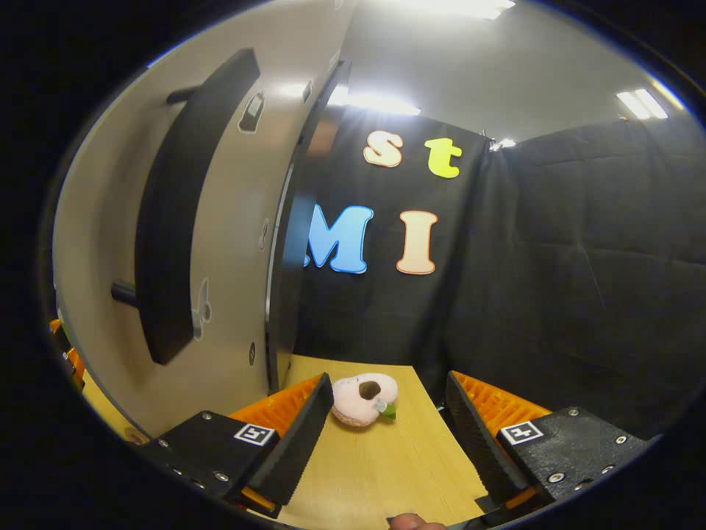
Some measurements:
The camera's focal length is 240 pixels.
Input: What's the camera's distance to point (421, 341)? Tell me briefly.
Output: From the lens, point (421, 341) is about 95.2 centimeters away.
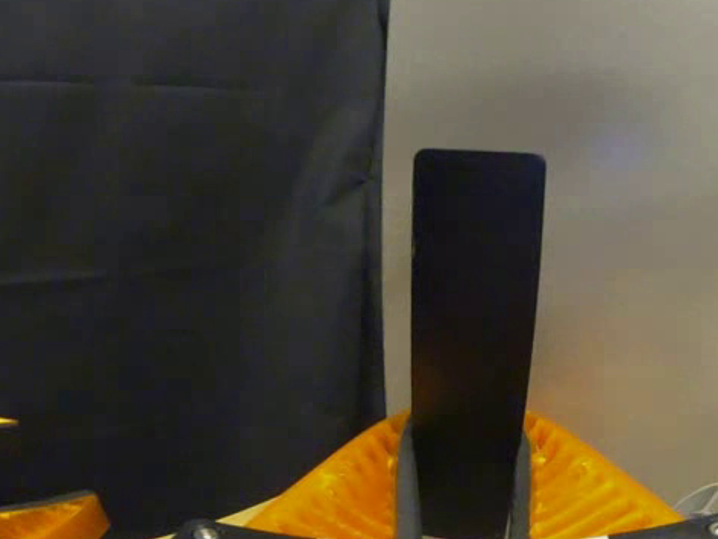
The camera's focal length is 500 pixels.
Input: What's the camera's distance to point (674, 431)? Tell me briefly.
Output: From the lens, point (674, 431) is about 12.8 centimeters away.
